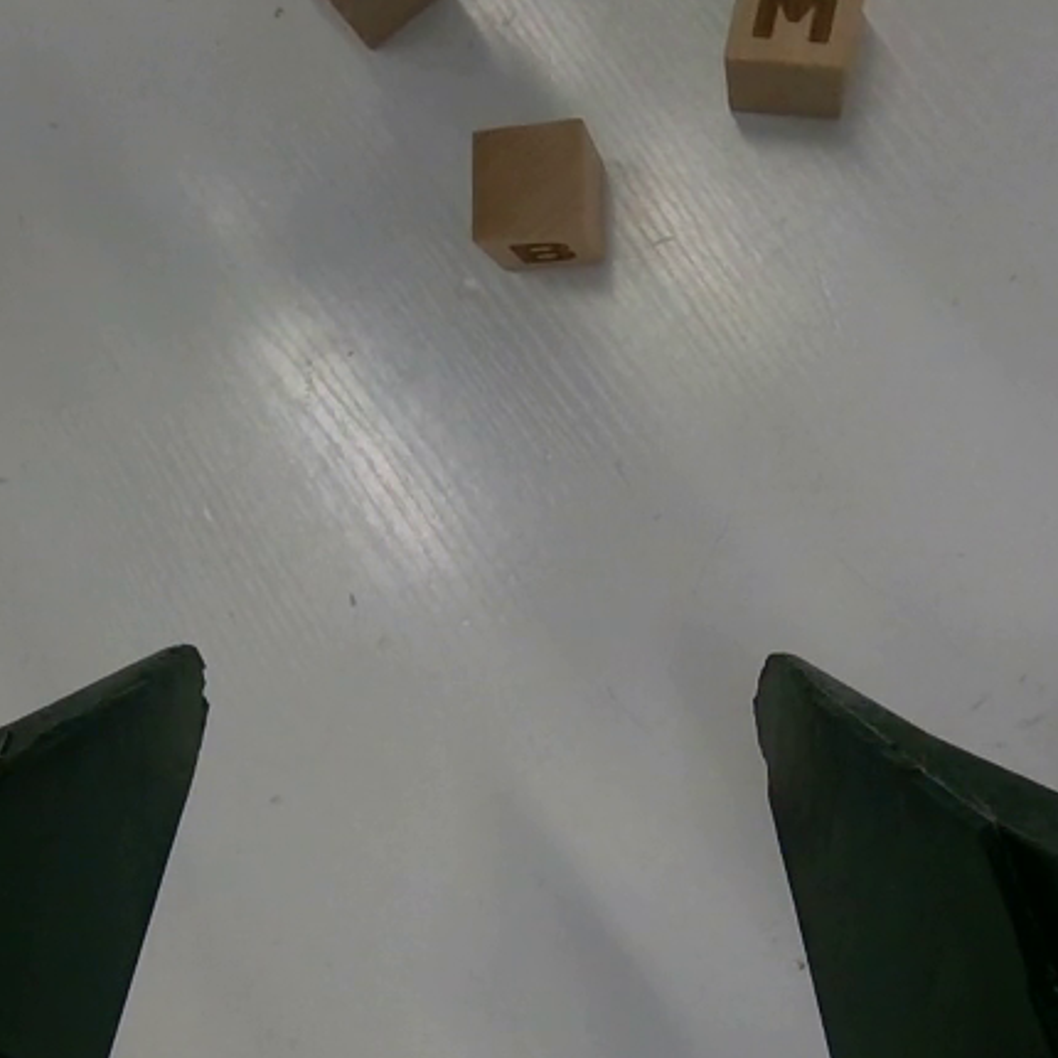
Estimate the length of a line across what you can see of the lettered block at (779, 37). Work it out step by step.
Real size ≈ 3.0 cm
Endpoints: (730, 33), (858, 44)
Size in pixels = sqrt((858 - 730)^2 + (44 - 33)^2) = 128 px
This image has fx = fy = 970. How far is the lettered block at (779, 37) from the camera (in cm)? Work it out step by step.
Distance = focal length * real size / size in pixels = 970 * 3.0 / 128 = 22.7 cm
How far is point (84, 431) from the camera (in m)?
0.318
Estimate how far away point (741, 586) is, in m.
0.263
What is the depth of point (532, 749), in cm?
27.9
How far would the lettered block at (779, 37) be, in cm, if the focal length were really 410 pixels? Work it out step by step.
Distance = focal length * real size / size in pixels = 410 * 3.0 / 128 = 9.6 cm
